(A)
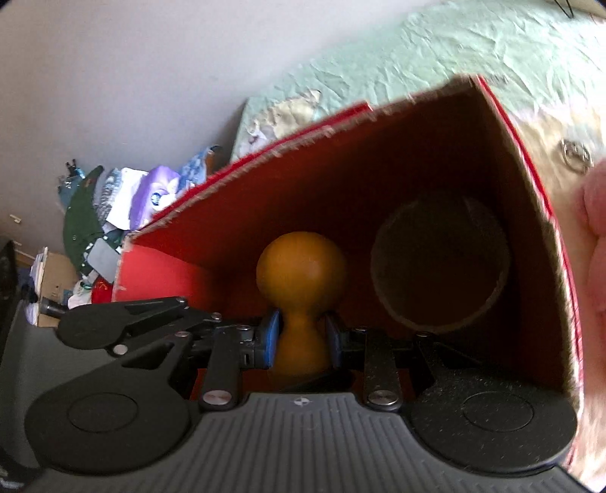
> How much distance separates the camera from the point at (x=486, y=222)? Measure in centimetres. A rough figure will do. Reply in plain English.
The depth is 13 centimetres.
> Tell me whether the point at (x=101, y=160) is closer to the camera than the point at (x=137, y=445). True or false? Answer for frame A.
False
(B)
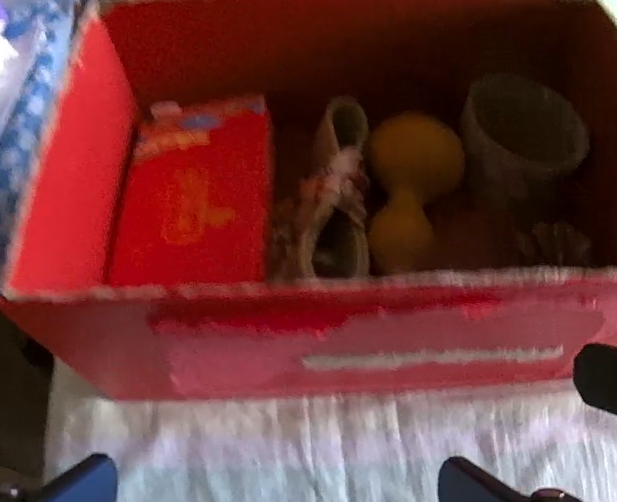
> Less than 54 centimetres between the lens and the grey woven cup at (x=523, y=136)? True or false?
True
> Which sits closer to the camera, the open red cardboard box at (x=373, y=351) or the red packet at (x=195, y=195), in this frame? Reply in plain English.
Pretty sure it's the open red cardboard box.
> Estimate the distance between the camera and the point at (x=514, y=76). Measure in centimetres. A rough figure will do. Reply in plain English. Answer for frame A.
Roughly 19 centimetres from the viewpoint.
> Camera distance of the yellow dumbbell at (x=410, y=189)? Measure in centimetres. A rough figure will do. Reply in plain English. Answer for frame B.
Roughly 30 centimetres from the viewpoint.
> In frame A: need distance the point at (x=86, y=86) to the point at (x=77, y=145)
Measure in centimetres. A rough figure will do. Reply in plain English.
Best guess: 22 centimetres.
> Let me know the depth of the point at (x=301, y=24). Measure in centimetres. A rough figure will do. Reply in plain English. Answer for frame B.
Depth: 28 centimetres.
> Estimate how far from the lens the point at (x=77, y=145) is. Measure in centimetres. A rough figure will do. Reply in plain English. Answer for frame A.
It's roughly 56 centimetres from the lens.
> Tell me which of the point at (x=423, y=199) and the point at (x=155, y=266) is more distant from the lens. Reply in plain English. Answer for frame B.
The point at (x=423, y=199), by depth.
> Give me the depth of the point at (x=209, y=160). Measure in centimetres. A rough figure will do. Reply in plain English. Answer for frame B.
Somewhere near 29 centimetres.
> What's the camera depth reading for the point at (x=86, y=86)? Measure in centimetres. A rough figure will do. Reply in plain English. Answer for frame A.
It's 41 centimetres away.
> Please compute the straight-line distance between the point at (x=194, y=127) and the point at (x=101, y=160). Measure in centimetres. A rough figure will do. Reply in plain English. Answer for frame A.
Looks like 34 centimetres.
